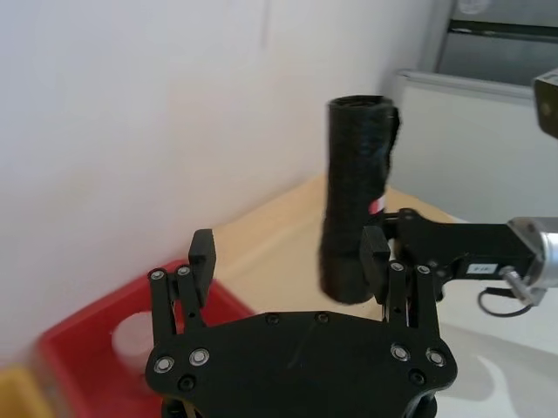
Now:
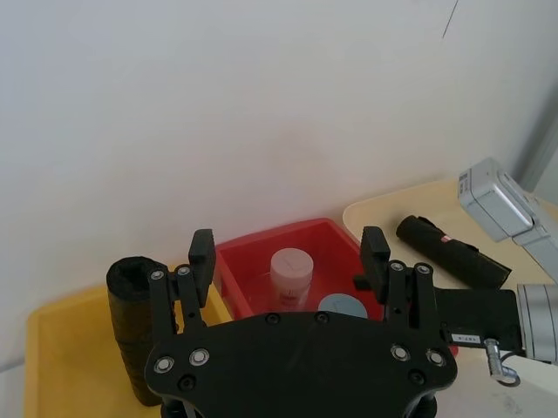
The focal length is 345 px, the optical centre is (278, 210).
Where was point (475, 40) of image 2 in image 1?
[297, 46]
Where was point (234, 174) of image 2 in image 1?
[30, 243]
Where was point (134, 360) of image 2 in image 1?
out of view
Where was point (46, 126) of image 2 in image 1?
out of view
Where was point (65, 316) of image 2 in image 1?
out of view
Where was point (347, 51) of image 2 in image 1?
[151, 73]
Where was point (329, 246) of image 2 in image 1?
hidden
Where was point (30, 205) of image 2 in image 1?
out of view
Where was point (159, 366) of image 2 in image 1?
on the gripper
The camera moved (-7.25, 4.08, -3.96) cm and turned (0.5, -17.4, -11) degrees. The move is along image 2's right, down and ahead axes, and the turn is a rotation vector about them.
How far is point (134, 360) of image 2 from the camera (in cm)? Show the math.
In image 1: out of view, so can't triangulate
Estimated depth ~ 28.9 cm
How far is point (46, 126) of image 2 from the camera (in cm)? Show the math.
In image 1: out of view, so can't triangulate
Estimated depth ~ 26.6 cm
